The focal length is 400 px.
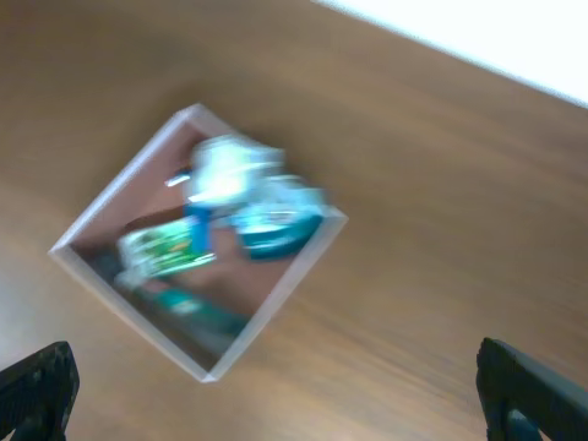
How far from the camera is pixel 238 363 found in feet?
1.421

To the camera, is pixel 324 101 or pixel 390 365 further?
pixel 324 101

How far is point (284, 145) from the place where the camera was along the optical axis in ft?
1.654

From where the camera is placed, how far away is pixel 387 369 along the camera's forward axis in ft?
1.453

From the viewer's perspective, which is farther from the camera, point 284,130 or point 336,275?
point 284,130

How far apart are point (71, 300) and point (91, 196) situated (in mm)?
126

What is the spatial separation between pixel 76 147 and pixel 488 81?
0.547 metres

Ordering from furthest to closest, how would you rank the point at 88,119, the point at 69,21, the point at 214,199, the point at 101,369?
the point at 69,21 → the point at 88,119 → the point at 101,369 → the point at 214,199

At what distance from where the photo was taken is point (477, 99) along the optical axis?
0.539 metres

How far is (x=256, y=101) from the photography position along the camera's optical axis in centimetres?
51.8

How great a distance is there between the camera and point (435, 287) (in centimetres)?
47.0

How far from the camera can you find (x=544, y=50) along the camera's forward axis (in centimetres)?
49.7

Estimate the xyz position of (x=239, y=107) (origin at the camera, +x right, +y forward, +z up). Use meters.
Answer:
(-0.072, 0.514, 0.148)

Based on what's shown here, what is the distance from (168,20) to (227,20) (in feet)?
0.270

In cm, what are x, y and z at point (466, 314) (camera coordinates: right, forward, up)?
(19.5, 46.5, -10.7)

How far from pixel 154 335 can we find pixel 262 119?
0.296 metres

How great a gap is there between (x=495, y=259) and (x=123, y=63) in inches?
21.11

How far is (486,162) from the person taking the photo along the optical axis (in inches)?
20.34

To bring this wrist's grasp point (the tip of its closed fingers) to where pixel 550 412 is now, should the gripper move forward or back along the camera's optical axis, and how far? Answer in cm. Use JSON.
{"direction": "back", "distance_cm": 2.1}

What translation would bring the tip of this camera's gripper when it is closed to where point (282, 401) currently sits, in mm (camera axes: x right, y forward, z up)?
(-6, 332, -160)

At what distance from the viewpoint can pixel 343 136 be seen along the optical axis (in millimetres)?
513

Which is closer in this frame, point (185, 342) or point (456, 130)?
point (185, 342)

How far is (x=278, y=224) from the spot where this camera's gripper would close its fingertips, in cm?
24.4

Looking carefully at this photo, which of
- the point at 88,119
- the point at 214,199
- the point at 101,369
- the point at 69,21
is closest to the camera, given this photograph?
the point at 214,199

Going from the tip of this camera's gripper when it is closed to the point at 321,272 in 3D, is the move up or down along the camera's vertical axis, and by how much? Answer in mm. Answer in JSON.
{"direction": "down", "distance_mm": 26}

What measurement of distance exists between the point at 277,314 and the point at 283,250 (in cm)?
7.6

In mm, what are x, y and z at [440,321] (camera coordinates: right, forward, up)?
(165, 461, -114)
